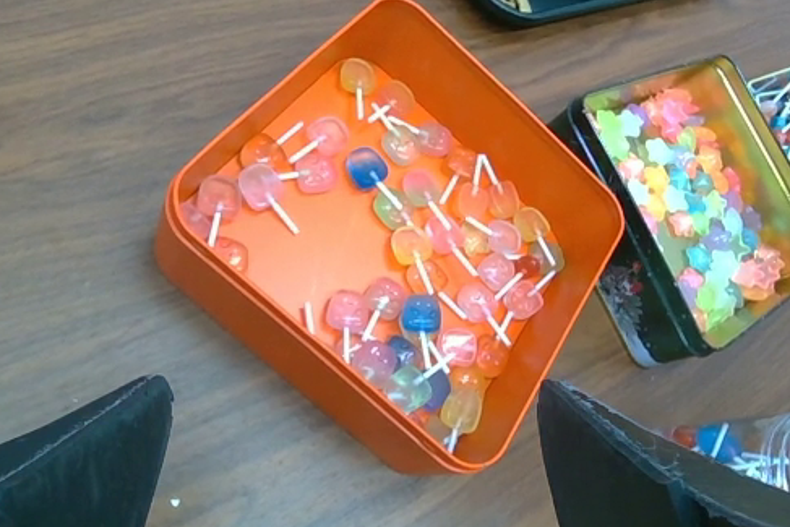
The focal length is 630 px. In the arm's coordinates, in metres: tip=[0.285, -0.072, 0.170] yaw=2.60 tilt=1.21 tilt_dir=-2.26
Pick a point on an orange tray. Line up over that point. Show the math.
Orange tray: at (339, 250)
Spot straight below the gripper: (237, 449)
Gap right in the image ≈ 0.045 m
Gap up in the image ≈ 0.104 m
Image right, in the arm's axes = (cos(yaw), sin(yaw)) = (cos(2.60), sin(2.60)) = (-0.857, 0.516)
Image up, in the arm's axes = (-sin(yaw), cos(yaw)) = (-0.516, -0.857)
Move = gap right × image right + gap up × image up = 0.045 × (-0.857, 0.516) + 0.104 × (-0.516, -0.857) = (-0.092, -0.066) m
New position = tip + move = (0.285, -0.072) + (-0.092, -0.066) = (0.193, -0.138) m
Distance to move = √((-0.092)² + (-0.066)²) = 0.113 m
Lined up already (within 0.02 m)? 0.113 ≥ 0.02, so no
